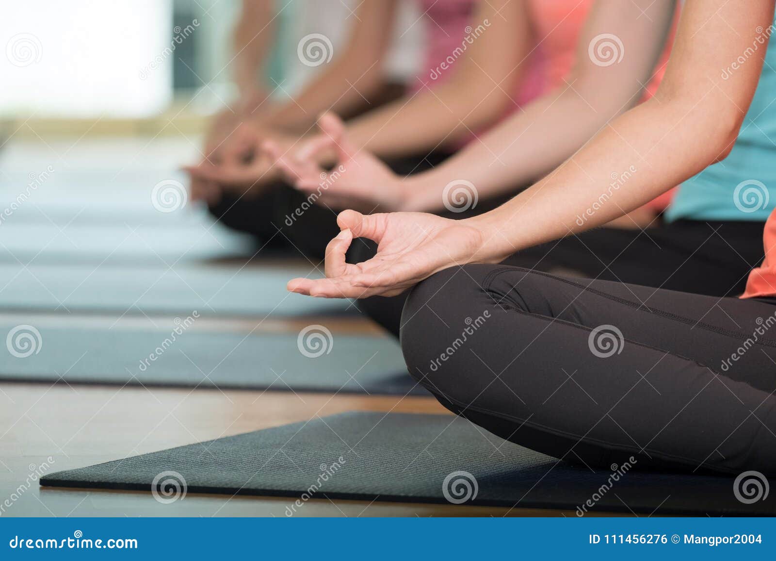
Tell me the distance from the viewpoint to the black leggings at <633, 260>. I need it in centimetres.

144.9

